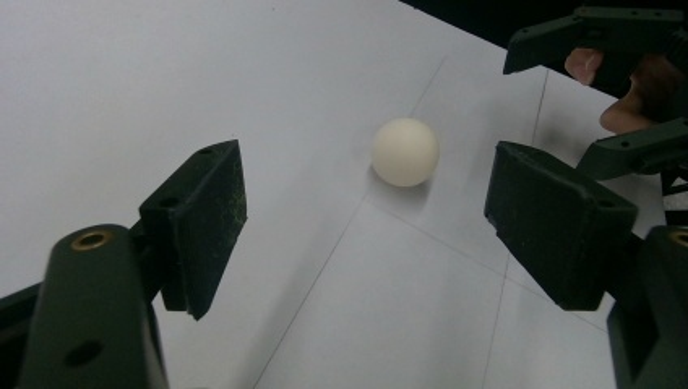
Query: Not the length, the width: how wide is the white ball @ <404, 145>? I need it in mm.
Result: 37 millimetres
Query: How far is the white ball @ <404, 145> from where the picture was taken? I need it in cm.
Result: 19.1 centimetres
